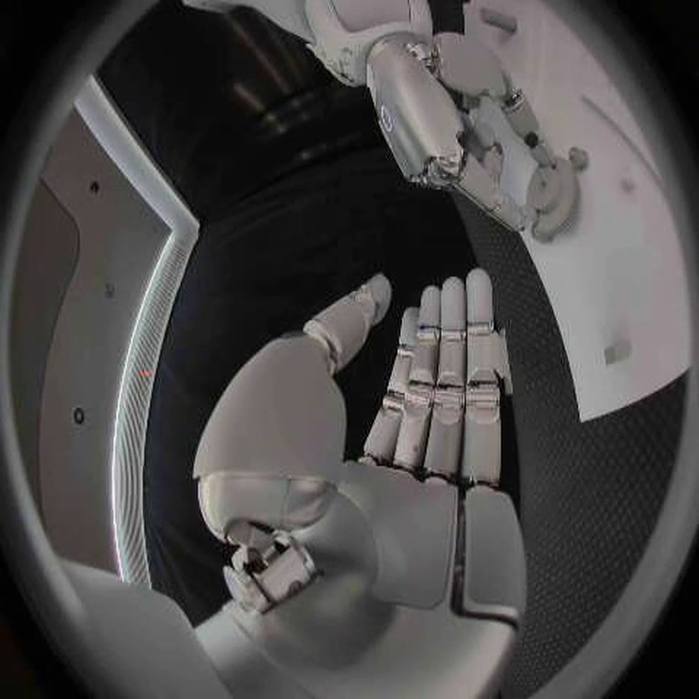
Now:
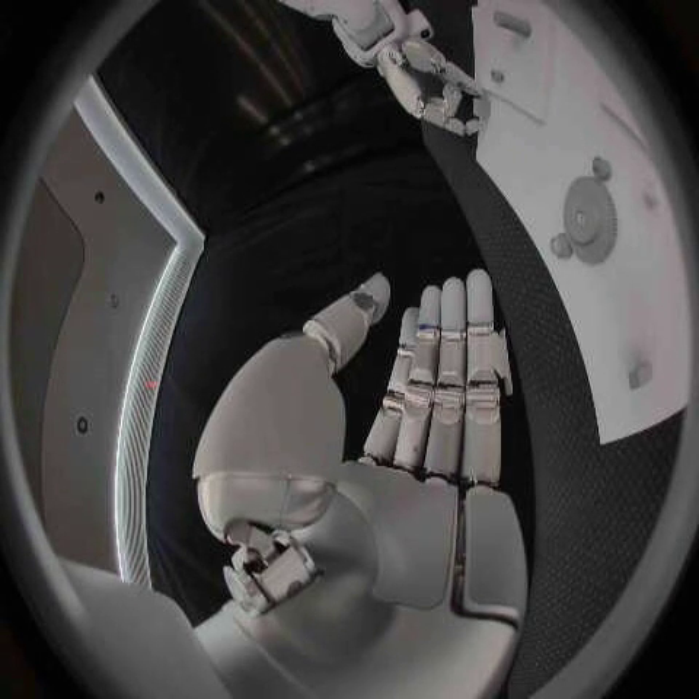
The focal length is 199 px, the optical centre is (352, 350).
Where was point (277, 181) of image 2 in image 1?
[273, 168]
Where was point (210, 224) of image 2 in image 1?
[205, 212]
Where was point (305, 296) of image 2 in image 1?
[300, 281]
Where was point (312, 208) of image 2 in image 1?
[307, 196]
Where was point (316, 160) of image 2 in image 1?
[312, 149]
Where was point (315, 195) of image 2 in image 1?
[310, 183]
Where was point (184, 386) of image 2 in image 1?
[179, 373]
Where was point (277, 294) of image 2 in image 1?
[272, 280]
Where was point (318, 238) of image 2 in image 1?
[313, 224]
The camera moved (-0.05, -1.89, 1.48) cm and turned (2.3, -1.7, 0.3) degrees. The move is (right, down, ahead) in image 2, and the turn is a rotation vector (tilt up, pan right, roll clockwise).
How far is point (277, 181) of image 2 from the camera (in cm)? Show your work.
Same point in image 1: (273, 168)
Lens distortion: too large to triangulate
Depth by eye ≈ 108.2 cm
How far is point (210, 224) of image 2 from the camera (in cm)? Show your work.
Same point in image 1: (205, 212)
Lens distortion: too large to triangulate
Depth by eye ≈ 126.4 cm
